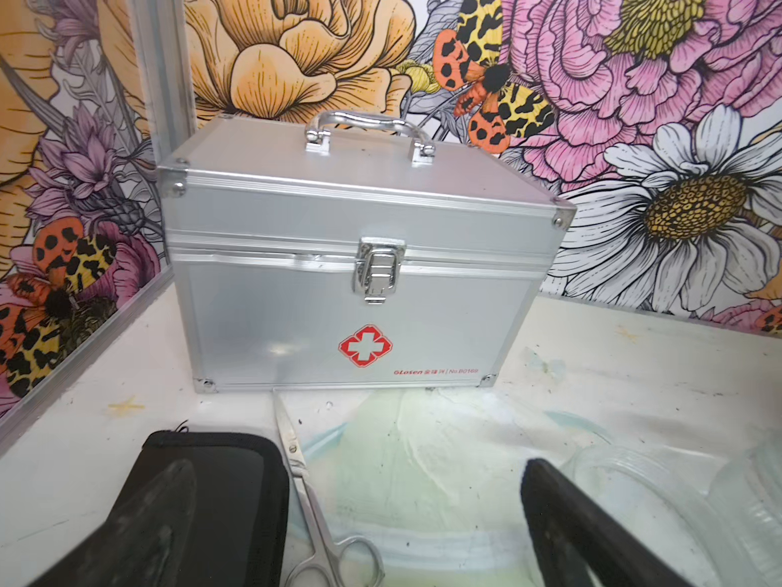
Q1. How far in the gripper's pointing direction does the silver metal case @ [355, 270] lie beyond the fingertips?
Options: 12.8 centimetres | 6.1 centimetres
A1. 12.8 centimetres

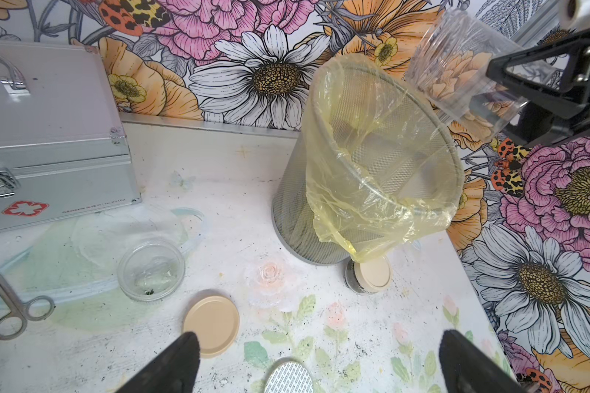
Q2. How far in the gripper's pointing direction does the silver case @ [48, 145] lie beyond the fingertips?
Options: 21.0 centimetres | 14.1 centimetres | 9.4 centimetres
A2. 21.0 centimetres

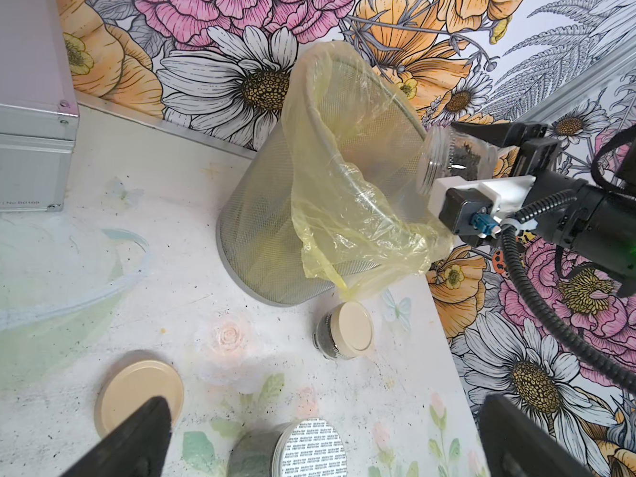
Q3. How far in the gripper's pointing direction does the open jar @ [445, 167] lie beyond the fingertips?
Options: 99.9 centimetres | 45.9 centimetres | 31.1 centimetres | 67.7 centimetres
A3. 31.1 centimetres

